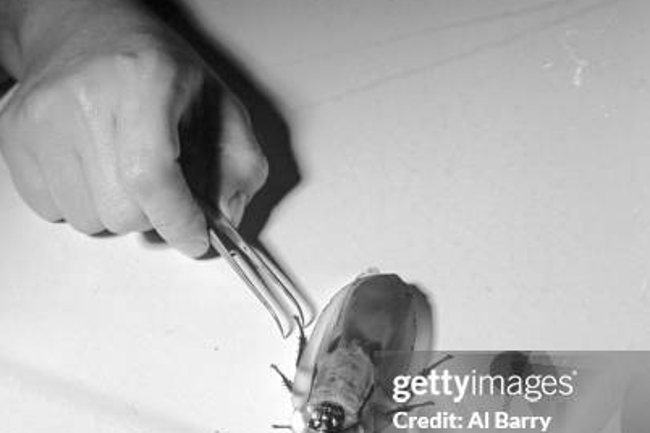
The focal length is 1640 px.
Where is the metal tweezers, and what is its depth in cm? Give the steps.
Position in the image: (257, 273)
Endpoints: (206, 205), (303, 327)
Size in the image = sqrt((303 - 206)**2 + (327 - 205)**2) = 156 px
Real size ~ 5.6 cm
Depth = focal length * real size / size in the image = 1640 * 5.6 / 156 = 58.9 cm
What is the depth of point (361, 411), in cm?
54.8
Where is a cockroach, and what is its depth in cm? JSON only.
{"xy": [356, 362], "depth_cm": 56.0}
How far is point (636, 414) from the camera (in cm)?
54.5
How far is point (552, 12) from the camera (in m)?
0.694
